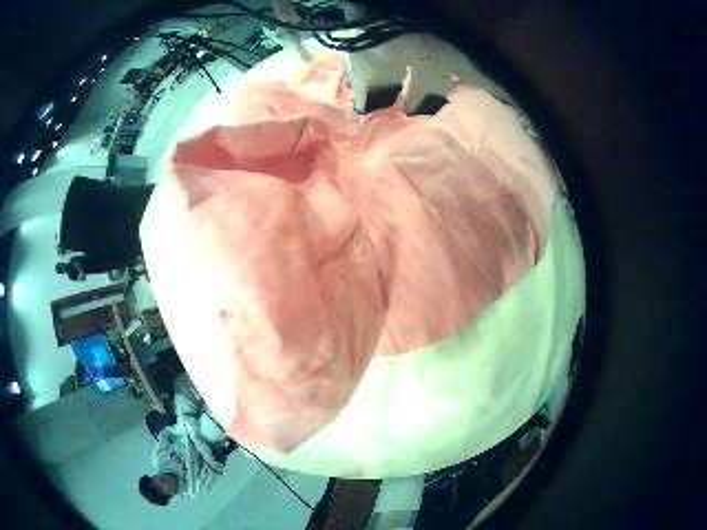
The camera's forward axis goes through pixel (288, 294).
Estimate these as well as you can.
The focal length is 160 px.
nearer the camera, pixel (155, 255) or pixel (210, 356):
pixel (210, 356)
pixel (217, 336) observed depth:
252mm
depth to pixel (140, 288):
2502mm
